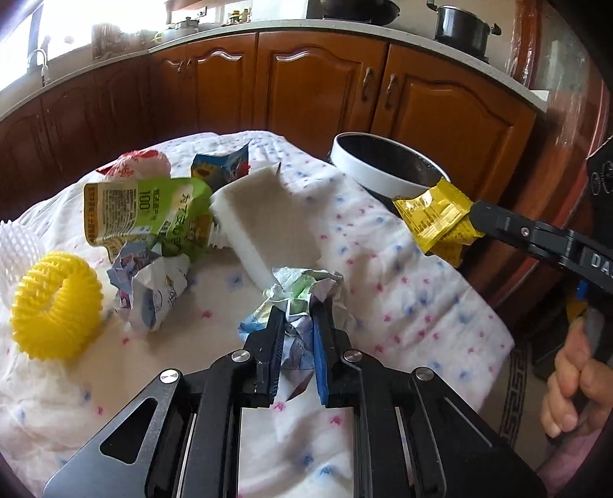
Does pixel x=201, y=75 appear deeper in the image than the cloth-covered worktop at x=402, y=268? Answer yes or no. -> yes
